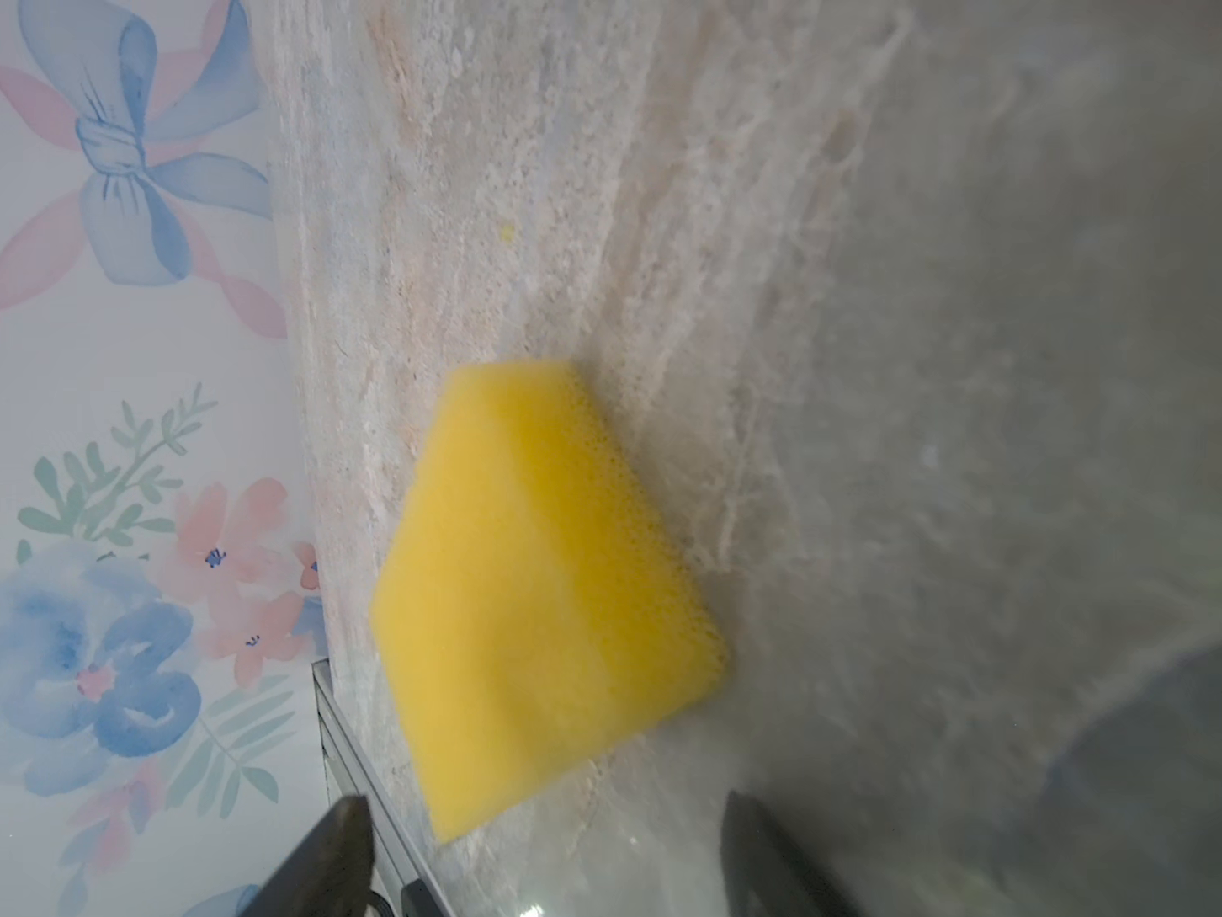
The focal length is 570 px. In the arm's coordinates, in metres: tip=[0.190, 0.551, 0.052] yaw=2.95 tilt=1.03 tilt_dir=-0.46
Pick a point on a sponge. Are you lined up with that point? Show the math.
Sponge: at (546, 633)
Spot straight below the gripper: (675, 758)
Offset right in the image ≈ -0.007 m
Offset up in the image ≈ 0.028 m
Image right, in the arm's axes = (cos(yaw), sin(yaw)) = (cos(2.95), sin(2.95)) = (-0.982, 0.190)
Image up, in the arm's axes = (-sin(yaw), cos(yaw)) = (-0.190, -0.982)
Move = offset right * image right + offset up * image up = -0.007 * (-0.982, 0.190) + 0.028 * (-0.190, -0.982) = (0.002, -0.029) m
Goal = tip + move = (0.190, 0.551) + (0.002, -0.029) = (0.192, 0.522) m
Distance to move = sqrt(0.002^2 + (-0.029)^2) = 0.029 m
Lined up (within 0.02 m)? 0.029 >= 0.02, so no
